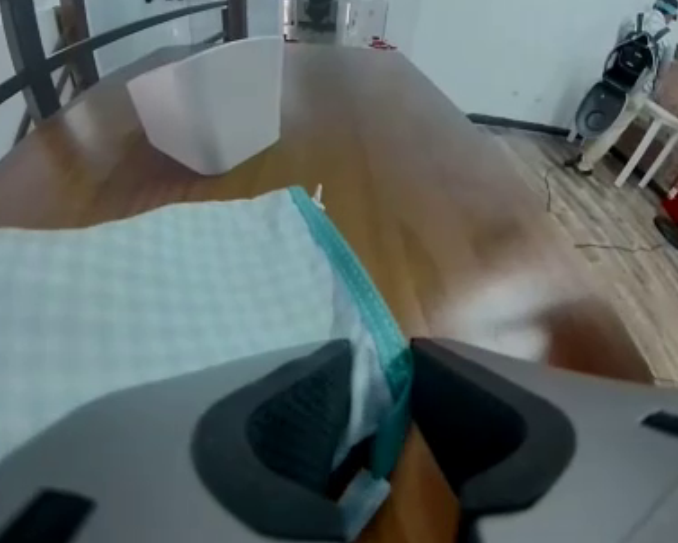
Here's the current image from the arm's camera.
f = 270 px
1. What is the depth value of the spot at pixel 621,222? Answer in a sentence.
It's roughly 1.256 metres from the lens.
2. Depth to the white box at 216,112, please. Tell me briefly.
0.151 metres, roughly.
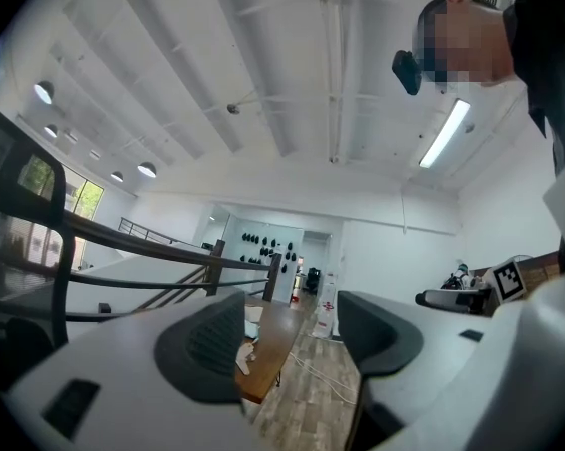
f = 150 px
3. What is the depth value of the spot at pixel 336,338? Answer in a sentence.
It's roughly 2.066 metres from the lens.
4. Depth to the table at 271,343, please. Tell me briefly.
0.576 metres, roughly.
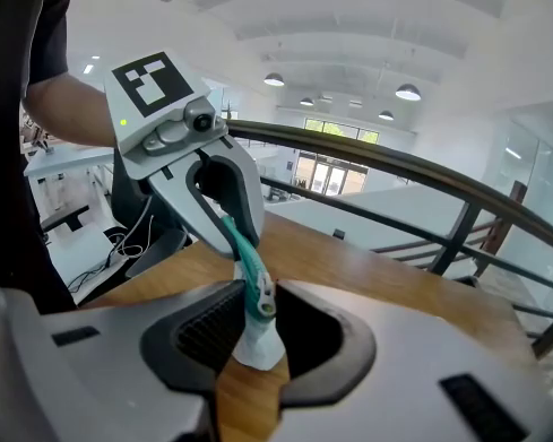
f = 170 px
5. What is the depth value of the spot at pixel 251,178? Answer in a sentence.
It's roughly 0.152 metres from the lens.
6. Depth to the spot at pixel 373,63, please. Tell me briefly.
2.938 metres, roughly.
